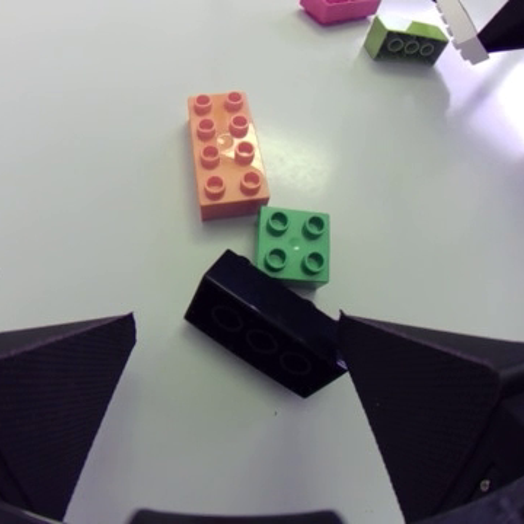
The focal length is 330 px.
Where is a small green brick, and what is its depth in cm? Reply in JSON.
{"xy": [294, 242], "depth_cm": 13.8}
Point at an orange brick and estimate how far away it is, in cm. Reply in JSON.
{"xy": [227, 153], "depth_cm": 15.2}
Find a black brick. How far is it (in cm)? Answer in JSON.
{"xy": [264, 342], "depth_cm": 12.0}
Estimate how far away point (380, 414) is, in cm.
7.7
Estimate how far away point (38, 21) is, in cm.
21.1
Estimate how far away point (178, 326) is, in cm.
14.4
